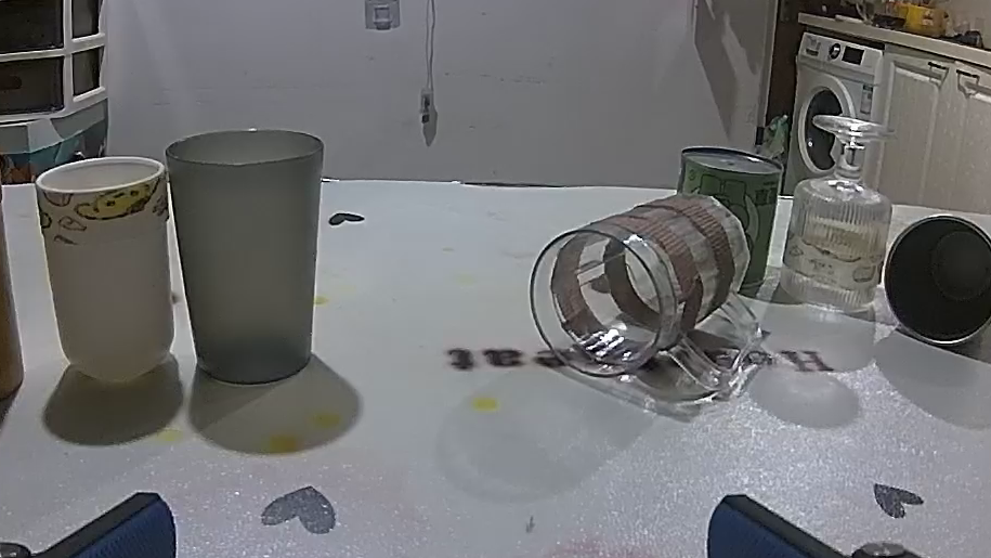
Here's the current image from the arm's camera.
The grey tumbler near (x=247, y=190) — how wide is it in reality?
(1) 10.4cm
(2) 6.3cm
(2) 6.3cm
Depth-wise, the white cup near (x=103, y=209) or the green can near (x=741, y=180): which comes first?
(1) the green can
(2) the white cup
(2) the white cup
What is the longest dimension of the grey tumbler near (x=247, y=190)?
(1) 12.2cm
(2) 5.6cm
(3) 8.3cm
(1) 12.2cm
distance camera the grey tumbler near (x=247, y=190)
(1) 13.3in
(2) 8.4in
(1) 13.3in
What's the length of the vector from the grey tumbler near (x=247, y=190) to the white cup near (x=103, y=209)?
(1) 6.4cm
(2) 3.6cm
(1) 6.4cm
